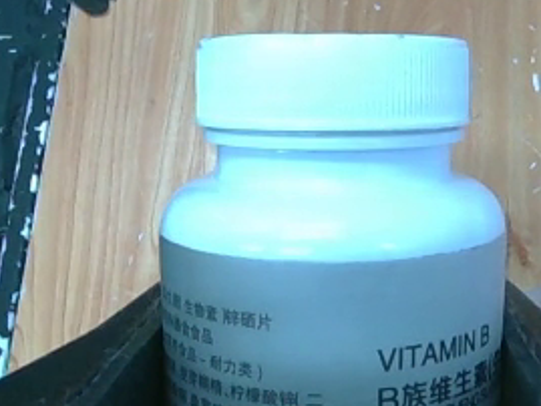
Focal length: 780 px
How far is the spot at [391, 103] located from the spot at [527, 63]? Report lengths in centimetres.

Approximately 26.4 centimetres.

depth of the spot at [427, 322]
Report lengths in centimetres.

The camera is 9.5 centimetres from the spot at [427, 322].

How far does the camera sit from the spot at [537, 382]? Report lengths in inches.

Close to 3.6 inches.

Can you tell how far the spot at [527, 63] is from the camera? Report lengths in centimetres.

Around 33.5 centimetres.

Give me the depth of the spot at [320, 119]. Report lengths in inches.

3.7 inches.

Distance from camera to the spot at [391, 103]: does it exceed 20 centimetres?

nope

